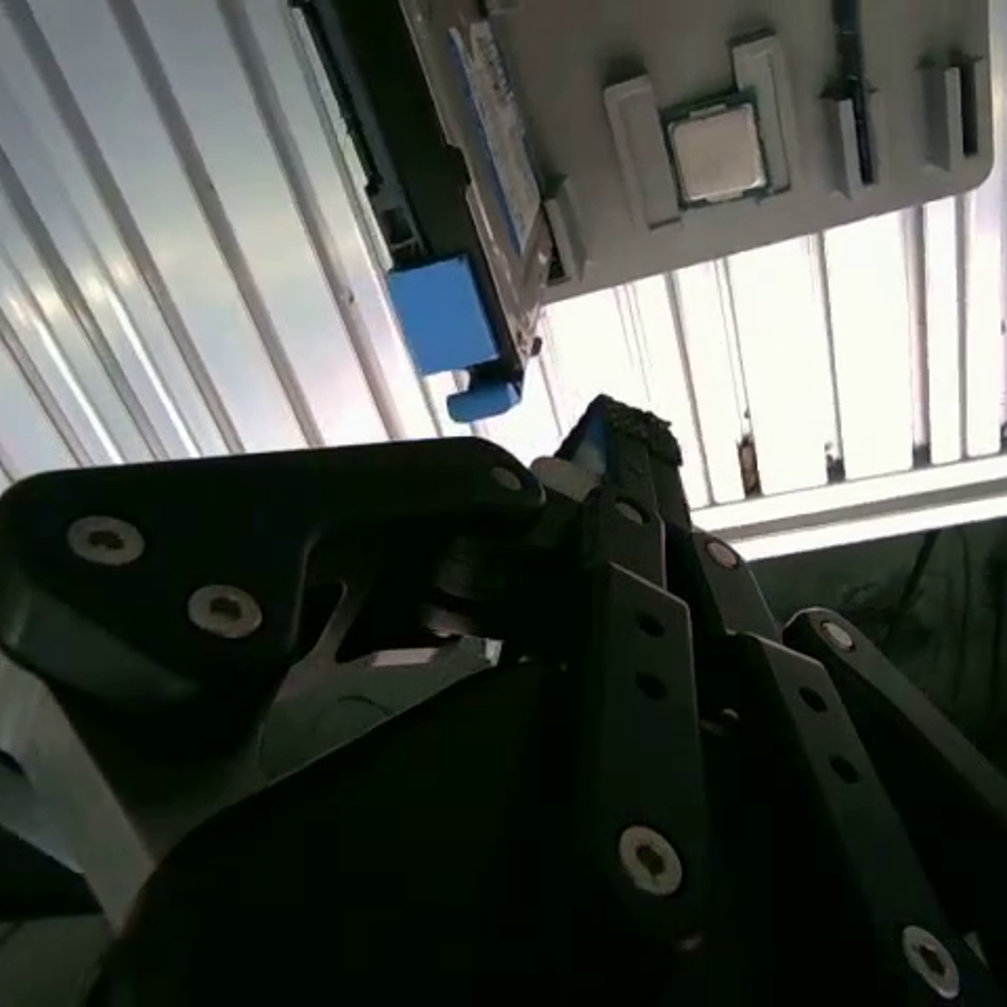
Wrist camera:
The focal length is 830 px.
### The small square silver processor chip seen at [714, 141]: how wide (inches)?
1.3 in.

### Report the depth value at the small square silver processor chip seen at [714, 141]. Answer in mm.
307 mm.

